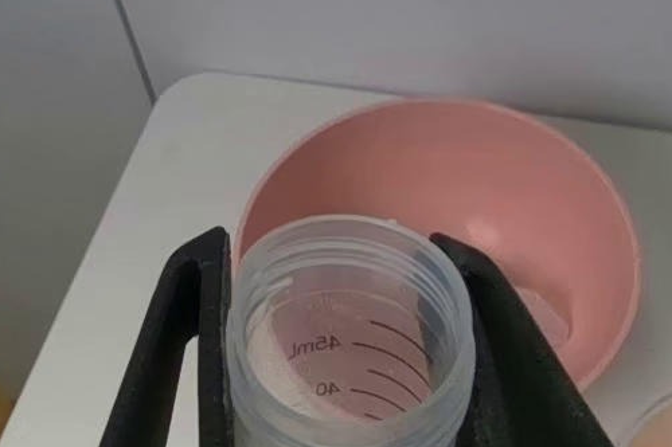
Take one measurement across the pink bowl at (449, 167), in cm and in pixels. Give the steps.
Actual size ~ 14.5 cm
Edges: (291, 150), (641, 285)
Size in the image = sqrt((641 - 291)**2 + (285 - 150)**2) = 375 px
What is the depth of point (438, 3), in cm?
40.3
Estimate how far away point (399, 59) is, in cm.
44.1
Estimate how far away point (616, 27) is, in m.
0.386
